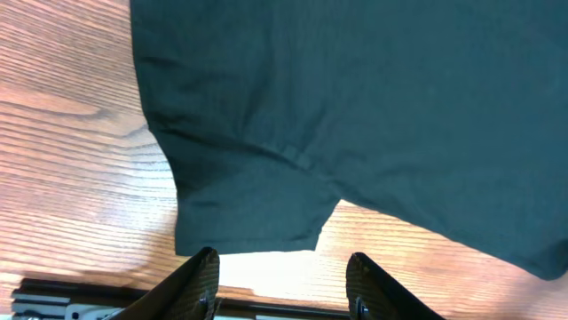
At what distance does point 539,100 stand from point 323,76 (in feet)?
0.768

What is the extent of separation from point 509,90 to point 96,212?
42.9 centimetres

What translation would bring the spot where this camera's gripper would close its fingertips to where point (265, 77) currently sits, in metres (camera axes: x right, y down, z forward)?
(-0.016, -0.106, 0.154)

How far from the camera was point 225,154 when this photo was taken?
10.73 inches

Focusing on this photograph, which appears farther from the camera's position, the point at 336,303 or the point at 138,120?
the point at 336,303

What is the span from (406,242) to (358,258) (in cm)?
31.1

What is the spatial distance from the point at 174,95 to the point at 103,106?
59 mm

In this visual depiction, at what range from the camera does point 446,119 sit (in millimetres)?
292

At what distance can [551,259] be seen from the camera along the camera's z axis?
1.358 ft

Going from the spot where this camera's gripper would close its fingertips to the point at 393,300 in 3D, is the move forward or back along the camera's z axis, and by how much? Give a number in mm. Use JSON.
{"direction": "back", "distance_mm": 34}

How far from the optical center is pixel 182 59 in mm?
233

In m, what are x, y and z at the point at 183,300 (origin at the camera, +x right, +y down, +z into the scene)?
(-0.023, 0.032, 0.065)

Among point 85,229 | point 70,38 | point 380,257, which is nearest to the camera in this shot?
point 70,38

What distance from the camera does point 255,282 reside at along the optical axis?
1.146 feet

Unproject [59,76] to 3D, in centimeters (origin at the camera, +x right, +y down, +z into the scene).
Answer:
(-17.8, -6.6, 22.4)

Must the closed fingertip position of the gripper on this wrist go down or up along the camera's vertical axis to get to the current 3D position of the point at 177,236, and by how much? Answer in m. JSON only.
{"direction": "down", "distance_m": 0.046}

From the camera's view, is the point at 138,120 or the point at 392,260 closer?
the point at 138,120

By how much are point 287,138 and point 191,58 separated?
0.109m

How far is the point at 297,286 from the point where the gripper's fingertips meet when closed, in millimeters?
296

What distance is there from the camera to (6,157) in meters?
0.244

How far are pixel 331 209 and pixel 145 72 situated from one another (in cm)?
22.3

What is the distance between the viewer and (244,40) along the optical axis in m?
0.234

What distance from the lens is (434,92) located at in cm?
27.7

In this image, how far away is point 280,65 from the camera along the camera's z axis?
0.247 metres

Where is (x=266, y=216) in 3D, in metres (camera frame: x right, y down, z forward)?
(-0.020, 0.059, 0.309)

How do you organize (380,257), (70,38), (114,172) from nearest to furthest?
1. (70,38)
2. (114,172)
3. (380,257)

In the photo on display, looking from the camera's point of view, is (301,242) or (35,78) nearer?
(35,78)
